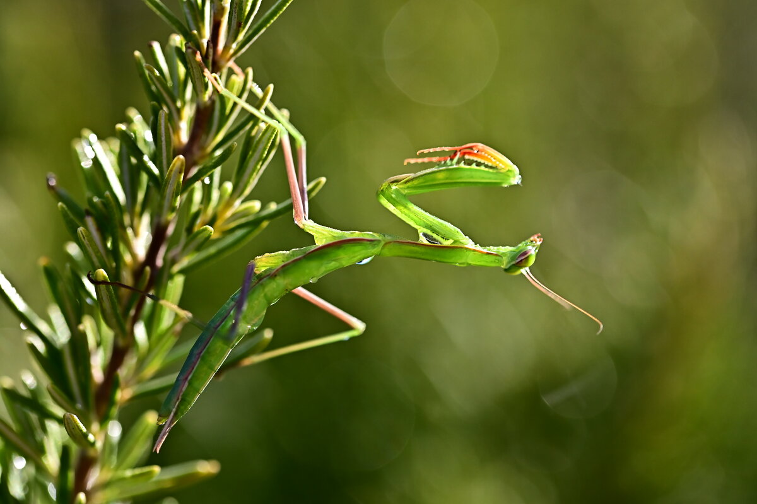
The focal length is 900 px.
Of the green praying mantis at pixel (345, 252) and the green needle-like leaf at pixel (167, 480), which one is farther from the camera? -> the green praying mantis
